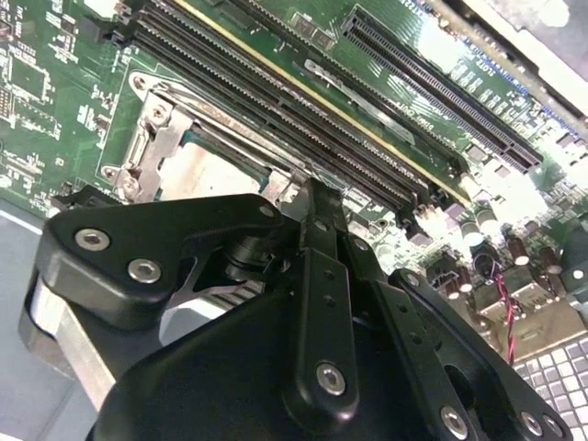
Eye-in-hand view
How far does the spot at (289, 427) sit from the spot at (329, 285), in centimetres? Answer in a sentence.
Between the spot at (329, 285) and the spot at (289, 427), the distance is 3.6cm.

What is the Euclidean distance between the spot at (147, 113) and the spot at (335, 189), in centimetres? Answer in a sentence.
The segment joining the spot at (147, 113) and the spot at (335, 189) has a length of 8.9cm.

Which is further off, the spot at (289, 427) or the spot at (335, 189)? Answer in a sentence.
Comparing how far the spot at (289, 427) and the spot at (335, 189) are from the camera, the farther is the spot at (335, 189).

